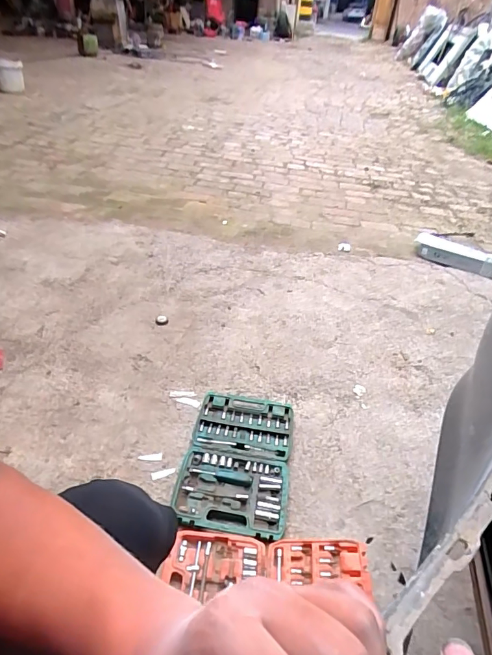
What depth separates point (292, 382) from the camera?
129.6 cm

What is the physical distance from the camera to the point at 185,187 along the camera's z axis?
256.1cm

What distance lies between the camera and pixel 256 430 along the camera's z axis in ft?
3.612

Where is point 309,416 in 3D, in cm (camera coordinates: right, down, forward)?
(17.8, 25.1, 118.6)

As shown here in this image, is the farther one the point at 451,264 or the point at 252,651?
the point at 451,264

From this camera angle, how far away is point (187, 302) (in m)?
1.590

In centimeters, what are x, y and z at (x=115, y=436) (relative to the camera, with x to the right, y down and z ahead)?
(-33.4, 27.9, 108.4)

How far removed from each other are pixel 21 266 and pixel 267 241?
1119 mm

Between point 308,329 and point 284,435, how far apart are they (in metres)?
0.534

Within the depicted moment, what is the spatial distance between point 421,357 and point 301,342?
41.7cm

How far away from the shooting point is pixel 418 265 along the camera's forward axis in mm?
2038

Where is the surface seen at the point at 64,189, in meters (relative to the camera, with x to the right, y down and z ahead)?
(-0.997, -0.758, 2.322)

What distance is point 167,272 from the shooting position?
1.751 m

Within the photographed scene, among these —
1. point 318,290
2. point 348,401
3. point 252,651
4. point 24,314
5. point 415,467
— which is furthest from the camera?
point 318,290

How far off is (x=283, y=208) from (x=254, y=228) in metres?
0.373

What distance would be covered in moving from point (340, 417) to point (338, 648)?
41.50 inches

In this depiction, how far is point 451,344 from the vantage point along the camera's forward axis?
4.991 ft

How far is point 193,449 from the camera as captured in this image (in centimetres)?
104.4

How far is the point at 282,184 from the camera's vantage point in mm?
2708

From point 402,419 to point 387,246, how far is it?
4.185ft

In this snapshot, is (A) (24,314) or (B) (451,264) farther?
(B) (451,264)

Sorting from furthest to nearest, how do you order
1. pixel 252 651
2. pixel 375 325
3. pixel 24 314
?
pixel 375 325 → pixel 24 314 → pixel 252 651
